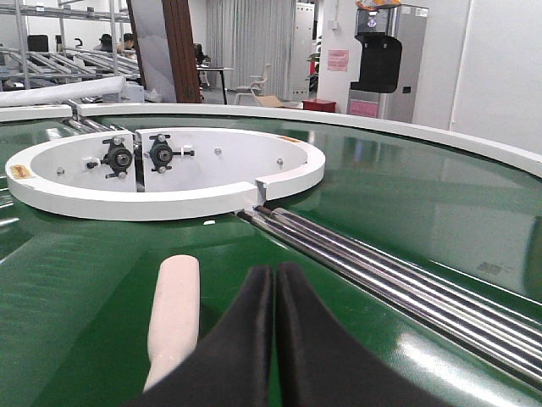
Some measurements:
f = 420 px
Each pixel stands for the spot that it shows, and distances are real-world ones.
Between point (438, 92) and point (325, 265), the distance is 326 cm.
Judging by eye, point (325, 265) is 53 cm from the camera.
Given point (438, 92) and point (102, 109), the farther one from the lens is point (438, 92).
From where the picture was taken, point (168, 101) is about 217 cm away.
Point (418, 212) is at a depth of 73 cm.
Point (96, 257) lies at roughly 53 cm from the camera.
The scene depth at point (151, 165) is 113 cm.
